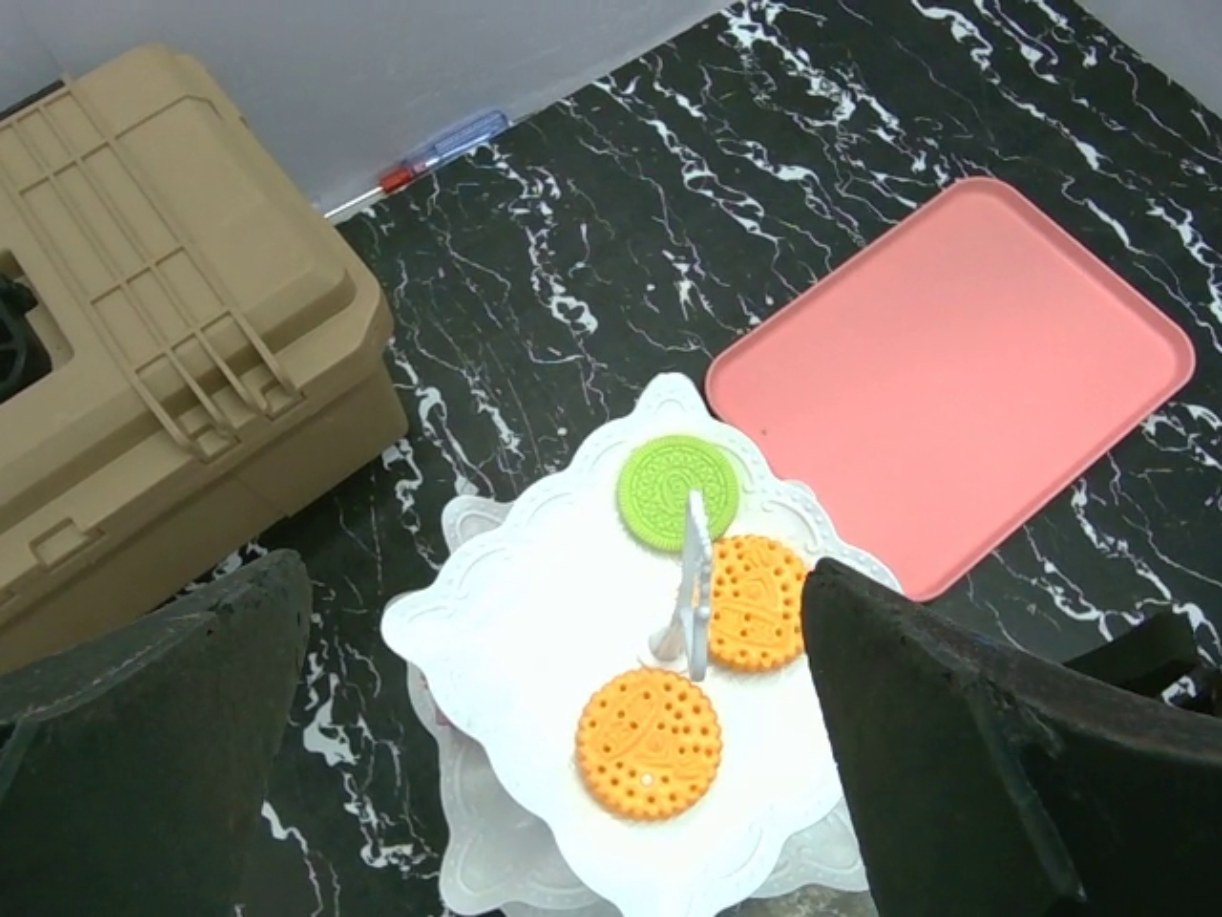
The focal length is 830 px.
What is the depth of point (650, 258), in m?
0.644
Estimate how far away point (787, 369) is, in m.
0.602
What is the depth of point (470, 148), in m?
0.689
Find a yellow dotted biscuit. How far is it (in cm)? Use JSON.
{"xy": [650, 726], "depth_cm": 27.1}
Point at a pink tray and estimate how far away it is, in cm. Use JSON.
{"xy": [936, 386], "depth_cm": 59.2}
